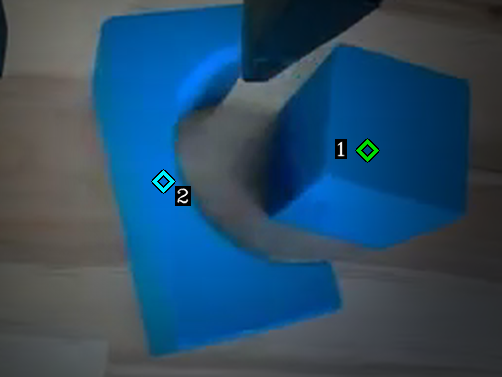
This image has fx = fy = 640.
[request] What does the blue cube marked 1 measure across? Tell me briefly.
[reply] Something like 43 millimeters.
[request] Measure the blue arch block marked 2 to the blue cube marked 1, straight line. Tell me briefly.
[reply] 40 millimeters or so.
